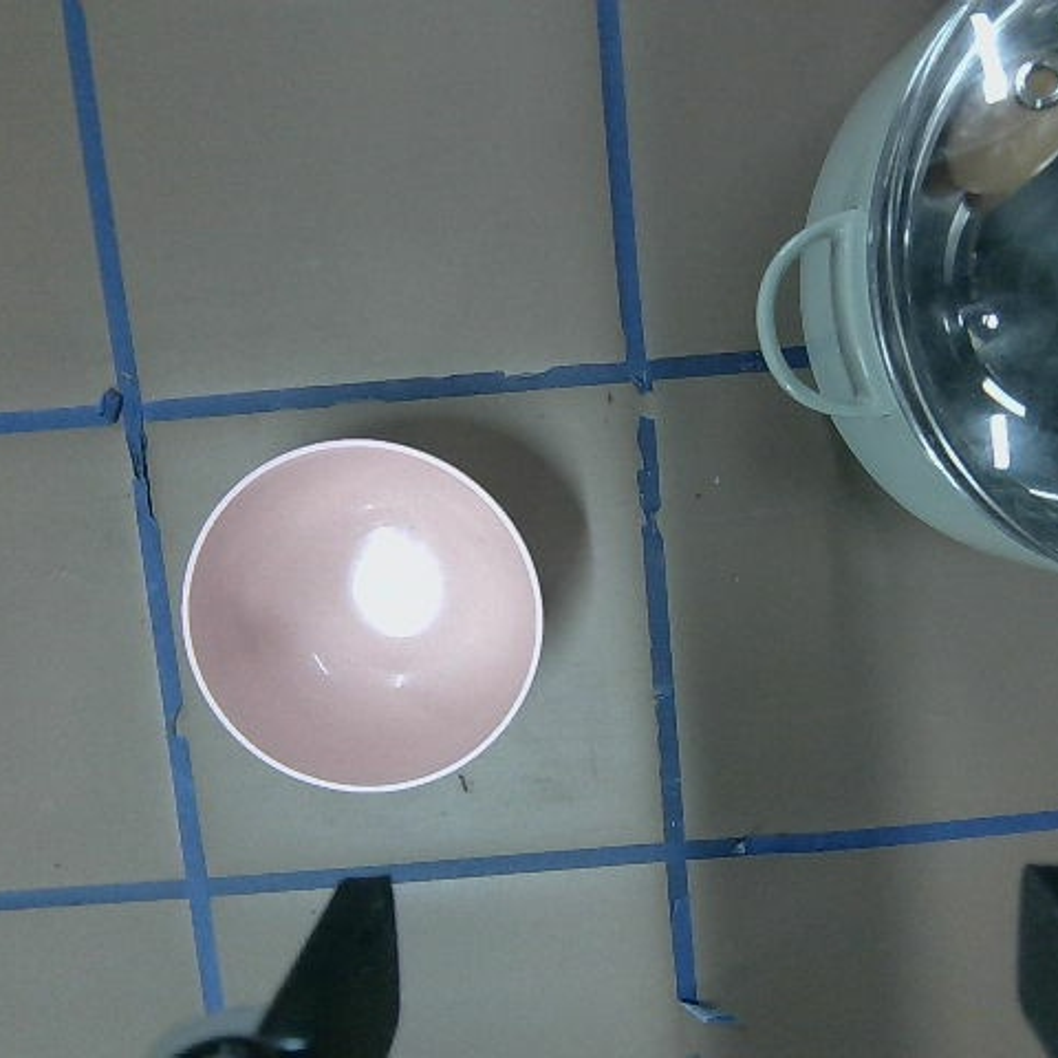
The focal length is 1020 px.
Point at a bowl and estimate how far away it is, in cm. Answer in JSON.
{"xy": [362, 594], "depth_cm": 48.0}
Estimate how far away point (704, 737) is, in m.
0.499
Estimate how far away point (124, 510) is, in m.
0.485
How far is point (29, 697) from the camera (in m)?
0.497
